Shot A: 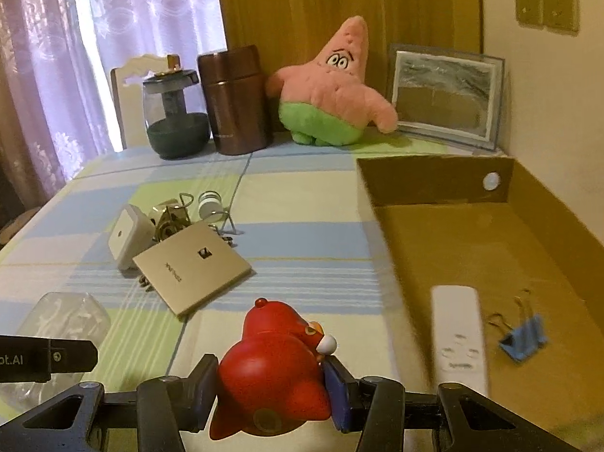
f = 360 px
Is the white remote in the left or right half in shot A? right
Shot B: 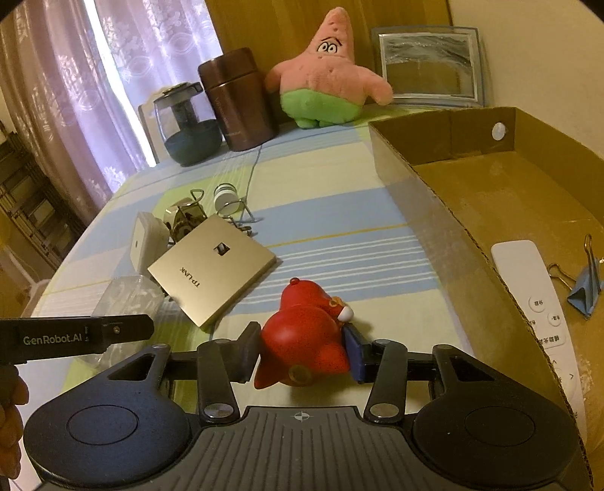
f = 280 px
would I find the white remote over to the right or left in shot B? right
